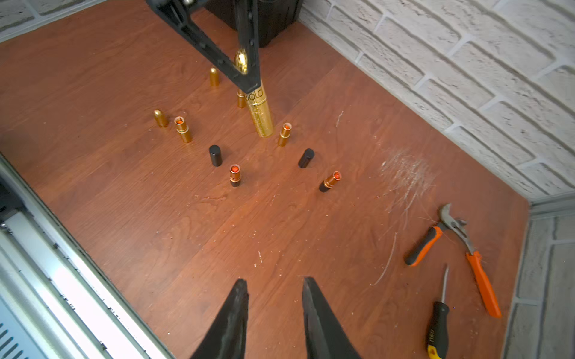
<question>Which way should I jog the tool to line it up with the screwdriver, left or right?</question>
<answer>right</answer>
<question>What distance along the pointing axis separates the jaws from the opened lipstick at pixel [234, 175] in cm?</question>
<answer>25</answer>
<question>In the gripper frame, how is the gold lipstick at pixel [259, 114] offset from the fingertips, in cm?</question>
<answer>left: 2, up: 5, forward: 13</answer>
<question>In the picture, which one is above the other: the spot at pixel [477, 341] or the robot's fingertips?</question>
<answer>the robot's fingertips</answer>
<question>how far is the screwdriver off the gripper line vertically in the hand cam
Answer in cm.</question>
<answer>down: 28</answer>
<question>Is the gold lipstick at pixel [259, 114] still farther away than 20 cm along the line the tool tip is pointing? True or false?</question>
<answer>false</answer>
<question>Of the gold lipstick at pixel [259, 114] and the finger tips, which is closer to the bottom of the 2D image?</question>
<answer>the finger tips</answer>
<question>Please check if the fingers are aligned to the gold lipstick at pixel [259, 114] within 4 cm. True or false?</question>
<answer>false</answer>
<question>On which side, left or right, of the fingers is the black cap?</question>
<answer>left</answer>
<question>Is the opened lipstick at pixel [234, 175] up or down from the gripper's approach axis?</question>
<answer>down</answer>
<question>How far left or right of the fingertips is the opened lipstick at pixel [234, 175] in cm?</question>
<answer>left: 8</answer>
